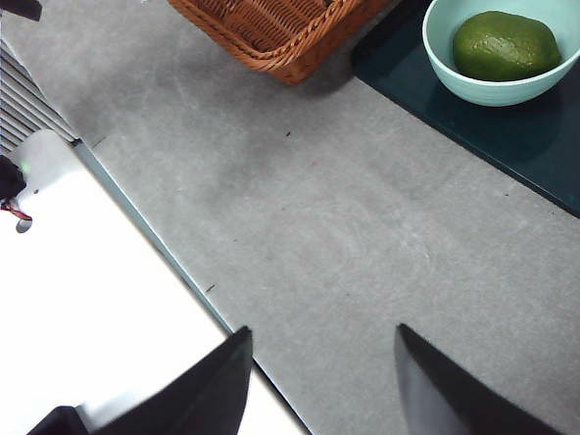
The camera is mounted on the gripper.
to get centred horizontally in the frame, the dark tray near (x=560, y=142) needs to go left.
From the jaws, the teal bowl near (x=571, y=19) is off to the right as seen in the photo.
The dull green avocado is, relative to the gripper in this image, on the right.
